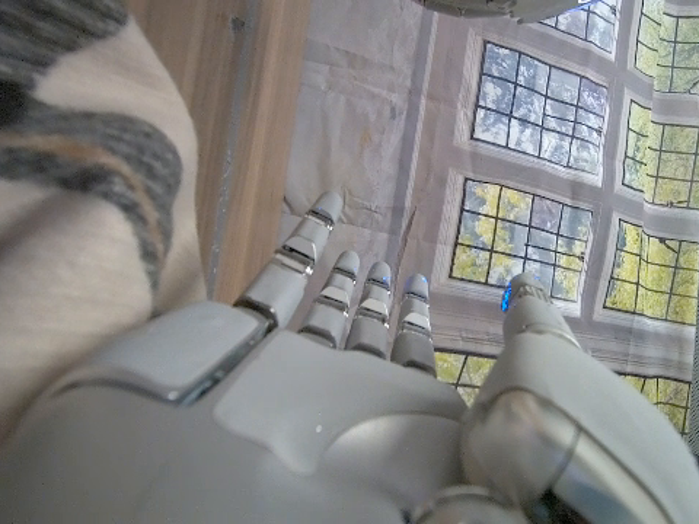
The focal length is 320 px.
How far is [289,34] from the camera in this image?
42.4 centimetres

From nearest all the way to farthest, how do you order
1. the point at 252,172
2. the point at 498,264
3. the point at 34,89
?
the point at 34,89
the point at 252,172
the point at 498,264

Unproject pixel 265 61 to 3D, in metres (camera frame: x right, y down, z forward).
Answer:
(-0.078, -0.180, 0.338)

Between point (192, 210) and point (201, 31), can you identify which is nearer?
point (192, 210)

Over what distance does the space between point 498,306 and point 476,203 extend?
172 mm

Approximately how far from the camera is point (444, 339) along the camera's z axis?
1.736ft

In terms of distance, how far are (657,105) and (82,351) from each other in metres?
0.976

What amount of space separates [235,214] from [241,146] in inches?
2.13

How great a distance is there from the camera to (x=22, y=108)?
0.090m

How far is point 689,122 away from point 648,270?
30.7 cm

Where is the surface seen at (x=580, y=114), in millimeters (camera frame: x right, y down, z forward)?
(440, -260, 565)

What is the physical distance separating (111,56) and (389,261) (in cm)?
44.8

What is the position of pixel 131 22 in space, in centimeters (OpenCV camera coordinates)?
(-6.2, -6.5, 10.8)

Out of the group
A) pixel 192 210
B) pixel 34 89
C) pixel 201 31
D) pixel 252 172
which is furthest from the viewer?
pixel 252 172

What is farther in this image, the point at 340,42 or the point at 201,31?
the point at 340,42

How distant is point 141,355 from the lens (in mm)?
64

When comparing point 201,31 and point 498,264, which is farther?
point 498,264

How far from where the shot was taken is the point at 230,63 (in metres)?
0.252

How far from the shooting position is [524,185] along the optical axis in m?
0.547

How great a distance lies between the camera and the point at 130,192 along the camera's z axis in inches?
3.16

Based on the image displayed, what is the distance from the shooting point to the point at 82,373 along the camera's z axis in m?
0.062

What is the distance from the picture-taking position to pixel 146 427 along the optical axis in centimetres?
5.5

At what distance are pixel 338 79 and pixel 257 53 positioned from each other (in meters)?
0.270
